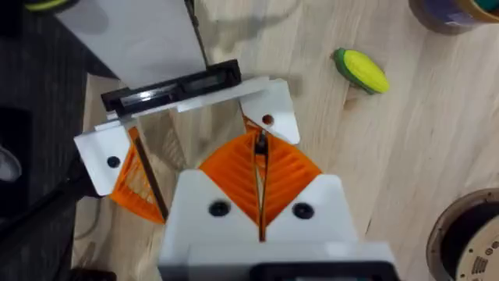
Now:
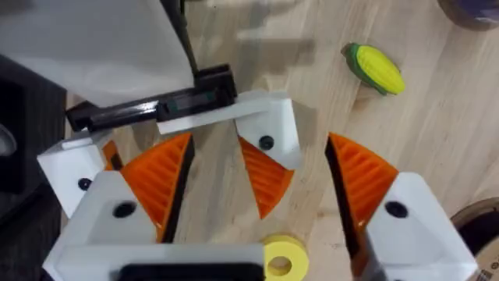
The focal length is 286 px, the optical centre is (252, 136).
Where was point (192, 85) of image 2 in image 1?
[204, 69]
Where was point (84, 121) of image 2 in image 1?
[116, 102]
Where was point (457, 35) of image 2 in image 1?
[432, 40]
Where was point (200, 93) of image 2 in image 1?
[211, 75]
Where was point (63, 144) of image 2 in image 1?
[95, 127]
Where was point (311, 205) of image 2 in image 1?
hidden
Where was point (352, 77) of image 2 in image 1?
[341, 80]
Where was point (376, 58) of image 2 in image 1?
[361, 60]
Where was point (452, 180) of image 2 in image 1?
[442, 173]
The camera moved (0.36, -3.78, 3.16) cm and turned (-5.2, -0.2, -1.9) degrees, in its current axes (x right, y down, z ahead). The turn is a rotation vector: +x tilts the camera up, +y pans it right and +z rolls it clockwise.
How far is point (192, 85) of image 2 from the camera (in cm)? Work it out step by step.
Same point in image 1: (204, 69)
Lens distortion: small
Without the rotation = (204, 69) rotated by (5.2, 0.2, 1.9) degrees = (207, 39)
Parallax in y = 39 - 85 = -46 px
Pixels from centre = 39 - 136 = -97 px
Depth = (focal length * move down - pixels from centre * move ahead) / parallax = (286 * (-3.78) - (-97) * 3.16) / (-46) = (-1081.08 - (-306.52)) / (-46) = -774.56 / (-46) = 16.8 cm
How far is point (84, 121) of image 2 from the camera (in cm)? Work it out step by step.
Same point in image 1: (116, 102)
Lens distortion: small
Without the rotation = (116, 102) rotated by (5.2, 0.2, 1.9) degrees = (117, 71)
Parallax in y = 71 - 121 = -50 px
Pixels from centre = 71 - 136 = -65 px
Depth = (focal length * move down - pixels from centre * move ahead) / parallax = (286 * (-3.78) - (-65) * 3.16) / (-50) = (-1081.08 - (-205.4)) / (-50) = -875.68 / (-50) = 17.5 cm
